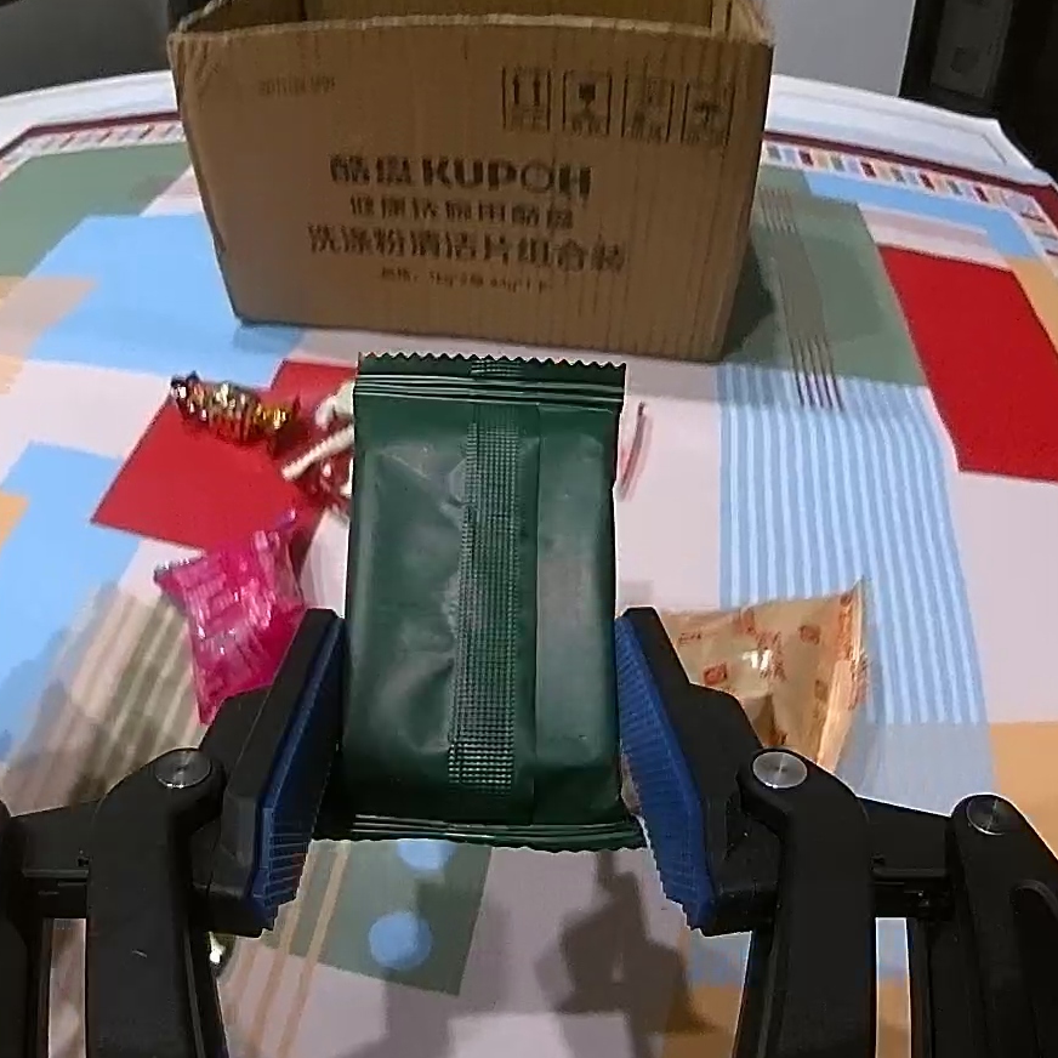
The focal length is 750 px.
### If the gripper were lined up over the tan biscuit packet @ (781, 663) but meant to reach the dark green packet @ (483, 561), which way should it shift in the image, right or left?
left

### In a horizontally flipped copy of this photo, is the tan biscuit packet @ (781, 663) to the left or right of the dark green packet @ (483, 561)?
left

